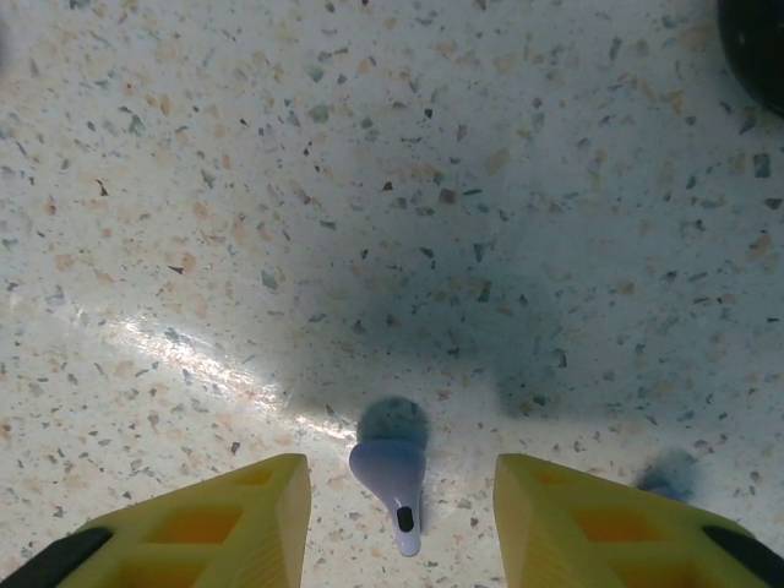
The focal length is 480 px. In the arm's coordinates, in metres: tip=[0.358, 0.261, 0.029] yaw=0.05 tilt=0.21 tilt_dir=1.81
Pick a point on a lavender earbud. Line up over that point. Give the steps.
Lavender earbud: at (392, 472)
Going straight down, the gripper lands at: (402, 455)
Gap right in the image ≈ -0.001 m
Gap up in the image ≈ -0.003 m
Image right, in the arm's axes = (cos(yaw), sin(yaw)) = (cos(0.05), sin(0.05)) = (0.999, 0.050)
Image up, in the arm's axes = (-sin(yaw), cos(yaw)) = (-0.050, 0.999)
Move = gap right × image right + gap up × image up = -0.001 × (0.999, 0.050) + (-0.003) × (-0.050, 0.999) = (-0.001, -0.003) m
New position = tip + move = (0.358, 0.261) + (-0.001, -0.003) = (0.357, 0.258) m
Length of the move = √((-0.001)² + (-0.003)²) = 0.003 m
Lined up to begin with (within 0.02 m)? 0.003 < 0.02, so yes
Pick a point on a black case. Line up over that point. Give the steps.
Black case: at (761, 37)
Going straight down, the gripper lands at: (402, 455)
Gap right in the image ≈ 0.056 m
Gap up in the image ≈ 0.076 m
Image right, in the arm's axes = (cos(yaw), sin(yaw)) = (cos(0.05), sin(0.05)) = (0.999, 0.050)
Image up, in the arm's axes = (-sin(yaw), cos(yaw)) = (-0.050, 0.999)
Move = gap right × image right + gap up × image up = 0.056 × (0.999, 0.050) + 0.076 × (-0.050, 0.999) = (0.052, 0.079) m
New position = tip + move = (0.358, 0.261) + (0.052, 0.079) = (0.410, 0.340) m
Length of the move = √(0.052² + 0.079²) = 0.095 m
Lined up to begin with (within 0.02 m)? 0.095 ≥ 0.02, so no
